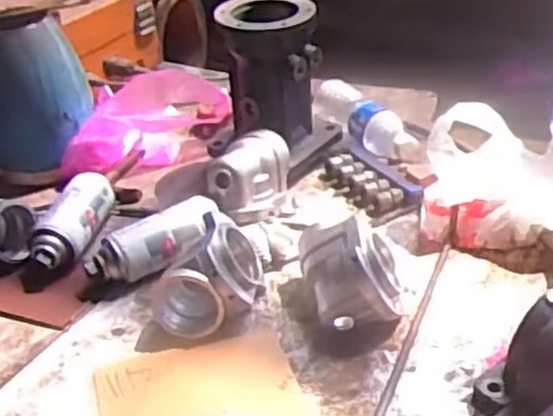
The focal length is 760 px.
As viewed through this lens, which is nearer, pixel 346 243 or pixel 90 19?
pixel 346 243

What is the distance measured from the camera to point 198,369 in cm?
72.8

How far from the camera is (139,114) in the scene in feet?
3.539

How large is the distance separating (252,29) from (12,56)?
1.096 ft

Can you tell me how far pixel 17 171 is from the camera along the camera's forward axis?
3.593ft

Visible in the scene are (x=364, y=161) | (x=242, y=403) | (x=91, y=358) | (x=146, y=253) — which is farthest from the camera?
(x=364, y=161)

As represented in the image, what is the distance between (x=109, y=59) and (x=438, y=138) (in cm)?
62.3

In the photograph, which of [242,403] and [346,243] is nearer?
[242,403]

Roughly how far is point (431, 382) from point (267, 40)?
47.5 cm

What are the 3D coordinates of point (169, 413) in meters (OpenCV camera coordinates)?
(-0.097, 0.187, 0.677)

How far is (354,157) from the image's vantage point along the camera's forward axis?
1.033 metres

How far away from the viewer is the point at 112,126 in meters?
1.075

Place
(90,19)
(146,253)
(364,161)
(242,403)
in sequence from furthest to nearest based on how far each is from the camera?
(90,19), (364,161), (146,253), (242,403)

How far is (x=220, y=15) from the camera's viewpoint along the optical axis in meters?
0.988

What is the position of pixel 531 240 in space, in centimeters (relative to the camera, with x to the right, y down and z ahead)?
(29.0, 3.7, 85.5)

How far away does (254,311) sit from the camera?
0.804 metres

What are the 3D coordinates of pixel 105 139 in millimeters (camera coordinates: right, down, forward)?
(-242, -95, 1104)

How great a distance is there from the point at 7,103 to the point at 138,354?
47.4cm

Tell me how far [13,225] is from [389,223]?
1.507ft

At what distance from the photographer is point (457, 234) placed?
0.878m

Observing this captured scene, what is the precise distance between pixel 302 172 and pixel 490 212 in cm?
27.3

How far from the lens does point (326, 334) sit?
0.766 m

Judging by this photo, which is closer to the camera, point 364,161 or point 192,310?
point 192,310
